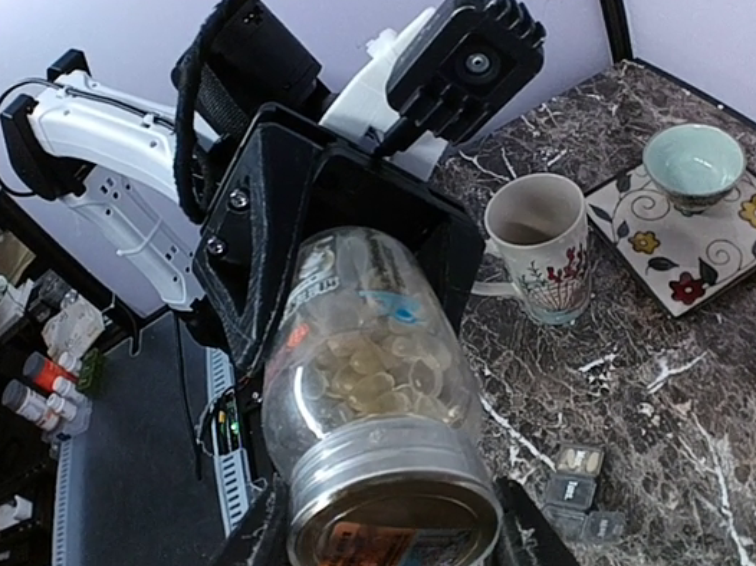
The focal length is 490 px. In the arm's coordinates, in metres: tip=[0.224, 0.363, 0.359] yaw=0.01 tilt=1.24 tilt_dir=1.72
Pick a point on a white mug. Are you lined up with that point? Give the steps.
White mug: at (536, 224)
Going straight down, the gripper lands at: (392, 504)
Offset right in the image ~ 0.051 m
Offset up in the image ~ 0.320 m
Image right, in the arm's axes = (cos(yaw), sin(yaw)) = (cos(0.01), sin(0.01)) = (1.000, 0.010)
Image up, in the arm's axes = (-sin(yaw), cos(yaw)) = (-0.010, 1.000)
Move = offset right * image right + offset up * image up = 0.051 * (1.000, 0.010) + 0.320 * (-0.010, 1.000) = (0.048, 0.321) m
Target = tip + move = (0.224, 0.363) + (0.048, 0.321) = (0.272, 0.684) m
Length of the move = sqrt(0.048**2 + 0.321**2) = 0.325 m
Lined up (within 0.02 m)? 0.325 >= 0.02, so no
